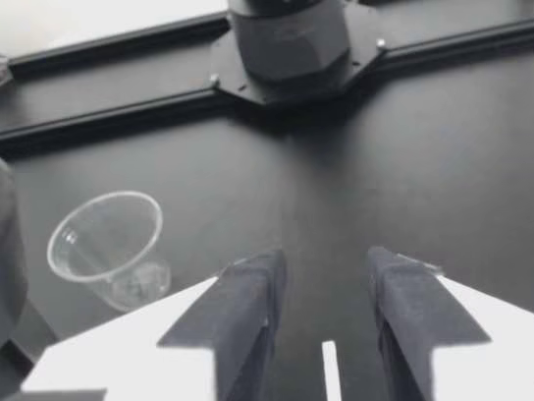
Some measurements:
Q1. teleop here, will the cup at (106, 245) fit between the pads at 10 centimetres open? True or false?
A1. True

